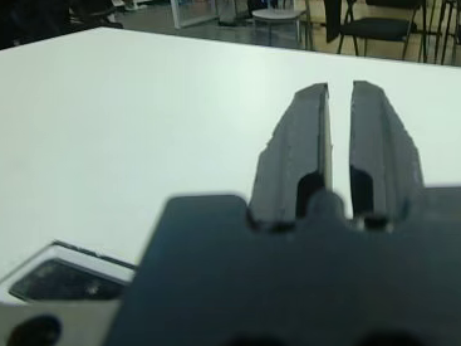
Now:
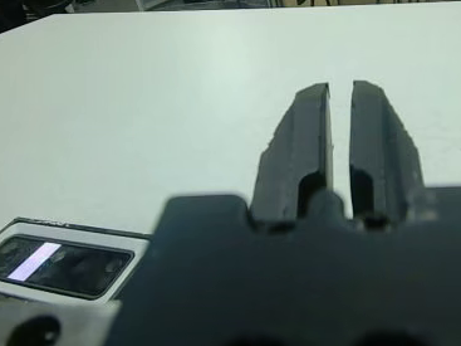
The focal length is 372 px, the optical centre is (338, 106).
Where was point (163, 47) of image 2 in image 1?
[203, 77]
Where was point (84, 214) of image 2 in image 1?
[115, 242]
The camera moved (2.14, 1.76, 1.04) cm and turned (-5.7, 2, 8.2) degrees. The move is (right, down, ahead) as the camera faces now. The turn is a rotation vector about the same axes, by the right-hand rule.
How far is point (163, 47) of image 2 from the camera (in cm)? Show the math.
Match in image 1: (203, 77)
Lens distortion: small
With the camera's turn undone = (203, 77) rotated by (5.7, -2, -8.2) degrees = (181, 60)
Shift in x = 181 - 163 = 18 px
Pixels from centre = 181 - 338 = -157 px
Depth = (focal length * move right - pixels from centre * move ahead) / shift = (372 * 2.14 - (-157) * 1.04) / 18 = (796.08 - (-163.28)) / 18 = 959.36 / 18 = 53.3 cm
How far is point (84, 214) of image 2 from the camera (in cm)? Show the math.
Match in image 1: (115, 242)
Lens distortion: small
With the camera's turn undone = (115, 242) rotated by (5.7, -2, -8.2) degrees = (124, 234)
Shift in x = 124 - 84 = 40 px
Pixels from centre = 124 - 338 = -214 px
Depth = (focal length * move right - pixels from centre * move ahead) / shift = (372 * 2.14 - (-214) * 1.04) / 40 = (796.08 - (-222.56)) / 40 = 1018.64 / 40 = 25.5 cm
